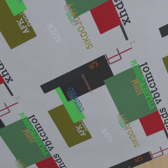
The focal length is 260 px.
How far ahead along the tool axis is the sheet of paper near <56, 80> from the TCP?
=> 102 millimetres.
